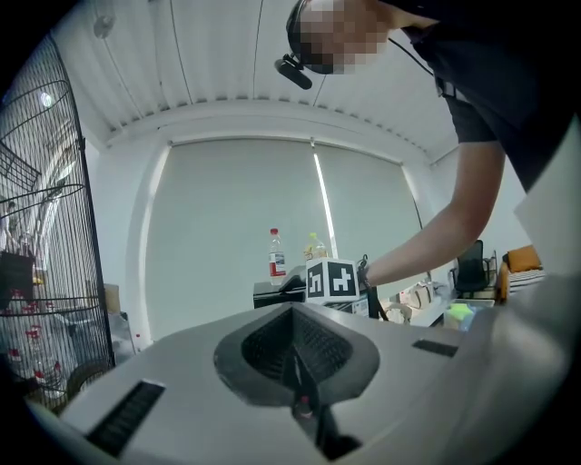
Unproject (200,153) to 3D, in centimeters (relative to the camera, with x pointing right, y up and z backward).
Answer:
(-96.9, 91.6, -123.3)

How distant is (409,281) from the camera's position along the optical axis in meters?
1.379

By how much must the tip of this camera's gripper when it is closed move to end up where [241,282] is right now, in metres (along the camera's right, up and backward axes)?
(-0.378, -0.328, -0.935)

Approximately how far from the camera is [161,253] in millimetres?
954

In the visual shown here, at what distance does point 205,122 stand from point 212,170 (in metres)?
0.632

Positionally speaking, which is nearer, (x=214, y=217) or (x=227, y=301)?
(x=227, y=301)

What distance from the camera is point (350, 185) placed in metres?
1.472

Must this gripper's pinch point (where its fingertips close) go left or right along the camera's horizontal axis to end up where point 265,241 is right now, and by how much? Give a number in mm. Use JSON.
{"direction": "left", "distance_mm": 198}

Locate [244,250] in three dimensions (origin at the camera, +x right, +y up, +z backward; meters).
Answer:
(-0.358, -0.121, -1.108)

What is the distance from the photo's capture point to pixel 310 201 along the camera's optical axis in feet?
4.340

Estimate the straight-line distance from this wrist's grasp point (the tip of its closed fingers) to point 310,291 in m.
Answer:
0.119

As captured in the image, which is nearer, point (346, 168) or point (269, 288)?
point (269, 288)

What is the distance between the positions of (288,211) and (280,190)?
0.228 m

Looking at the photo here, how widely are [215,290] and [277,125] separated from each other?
1.809m

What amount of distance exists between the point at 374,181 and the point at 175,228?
232.0 centimetres

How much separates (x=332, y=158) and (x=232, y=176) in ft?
3.914

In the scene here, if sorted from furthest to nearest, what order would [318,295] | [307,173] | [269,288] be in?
[307,173] → [269,288] → [318,295]

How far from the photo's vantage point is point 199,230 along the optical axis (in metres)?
1.070

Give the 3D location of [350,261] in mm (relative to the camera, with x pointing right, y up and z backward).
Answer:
(106, -43, -216)

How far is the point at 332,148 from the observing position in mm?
1573

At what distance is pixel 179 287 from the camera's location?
933 mm

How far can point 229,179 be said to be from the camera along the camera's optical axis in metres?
1.222

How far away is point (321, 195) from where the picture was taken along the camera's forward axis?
1363mm

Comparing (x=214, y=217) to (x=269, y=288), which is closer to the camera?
(x=269, y=288)

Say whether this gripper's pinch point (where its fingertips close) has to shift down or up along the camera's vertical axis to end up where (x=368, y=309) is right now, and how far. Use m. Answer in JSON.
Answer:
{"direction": "down", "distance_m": 0.183}

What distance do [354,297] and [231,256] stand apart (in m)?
1.057

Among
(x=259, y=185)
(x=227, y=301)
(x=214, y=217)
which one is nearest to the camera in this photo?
(x=227, y=301)
